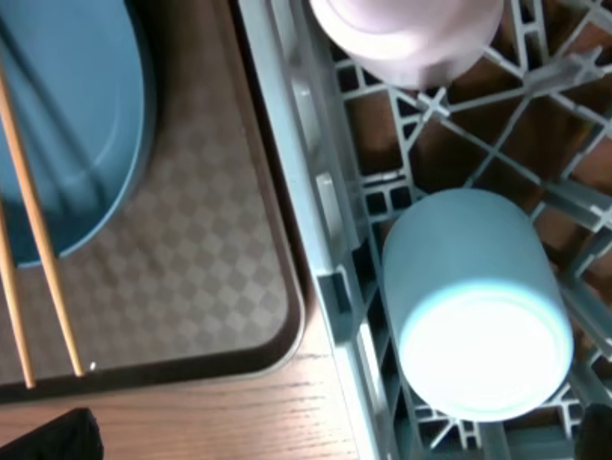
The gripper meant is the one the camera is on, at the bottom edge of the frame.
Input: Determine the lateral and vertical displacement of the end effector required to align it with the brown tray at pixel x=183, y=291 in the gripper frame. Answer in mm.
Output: Left by 95 mm / down by 75 mm.
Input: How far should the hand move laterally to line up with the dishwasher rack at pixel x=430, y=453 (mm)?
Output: Right by 63 mm.
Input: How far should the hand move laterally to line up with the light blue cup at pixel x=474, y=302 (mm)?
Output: Right by 52 mm.
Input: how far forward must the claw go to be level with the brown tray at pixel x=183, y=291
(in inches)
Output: 8.3 in.
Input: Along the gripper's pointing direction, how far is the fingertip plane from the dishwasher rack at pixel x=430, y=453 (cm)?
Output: 15.9 cm.
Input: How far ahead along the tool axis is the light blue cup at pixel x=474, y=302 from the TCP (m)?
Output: 0.084 m.
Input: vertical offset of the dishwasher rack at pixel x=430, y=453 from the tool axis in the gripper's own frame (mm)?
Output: Down by 160 mm.
